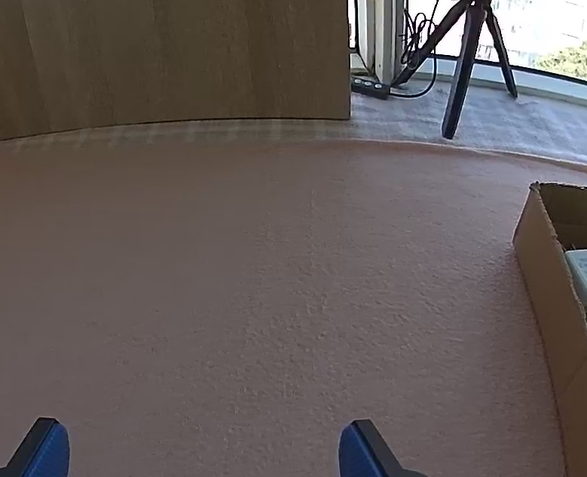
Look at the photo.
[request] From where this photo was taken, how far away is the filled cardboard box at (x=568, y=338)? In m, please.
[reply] 0.263 m
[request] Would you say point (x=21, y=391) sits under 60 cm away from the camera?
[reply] yes
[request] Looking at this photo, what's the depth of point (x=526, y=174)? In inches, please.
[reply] 17.9 in
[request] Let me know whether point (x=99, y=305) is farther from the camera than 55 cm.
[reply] no
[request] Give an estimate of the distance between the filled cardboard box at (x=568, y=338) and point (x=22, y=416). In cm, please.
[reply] 37.5 cm
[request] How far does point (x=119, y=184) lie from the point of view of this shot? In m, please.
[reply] 0.451 m
